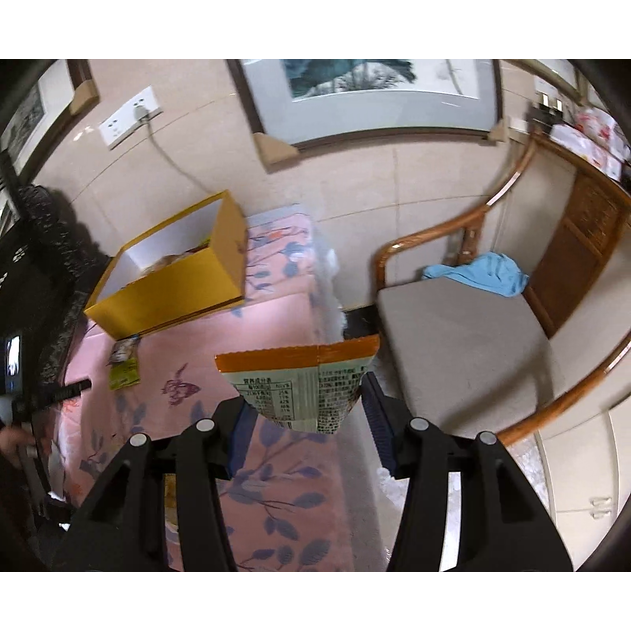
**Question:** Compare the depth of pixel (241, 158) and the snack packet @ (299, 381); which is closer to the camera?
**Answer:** snack packet @ (299, 381)

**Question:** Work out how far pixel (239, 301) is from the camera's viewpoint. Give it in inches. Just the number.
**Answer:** 15.0

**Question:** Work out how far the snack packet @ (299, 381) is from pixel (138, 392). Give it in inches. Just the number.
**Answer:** 15.5

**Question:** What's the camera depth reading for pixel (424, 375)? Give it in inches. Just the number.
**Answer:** 19.2

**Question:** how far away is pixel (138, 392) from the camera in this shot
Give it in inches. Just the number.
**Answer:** 12.7

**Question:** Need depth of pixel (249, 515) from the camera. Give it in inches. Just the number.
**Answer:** 7.6

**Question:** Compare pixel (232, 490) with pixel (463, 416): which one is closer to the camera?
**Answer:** pixel (232, 490)

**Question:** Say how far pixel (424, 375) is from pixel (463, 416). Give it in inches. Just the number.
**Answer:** 5.2

